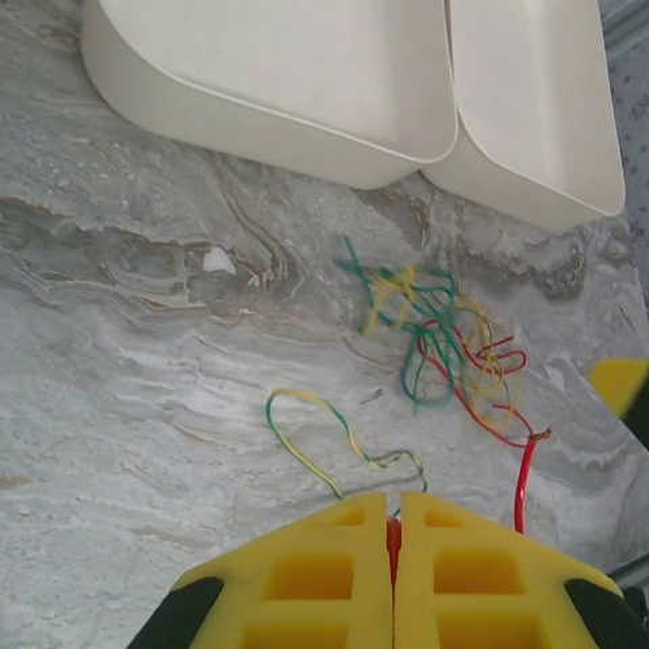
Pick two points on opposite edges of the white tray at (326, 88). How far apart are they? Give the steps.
True size ≈ 24.6 cm
Edges: (102, 93), (452, 93)
Size in the image = 452 − 102 = 350 px
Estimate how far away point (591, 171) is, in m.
0.59
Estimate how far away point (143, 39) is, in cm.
34.3
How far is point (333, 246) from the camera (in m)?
0.41
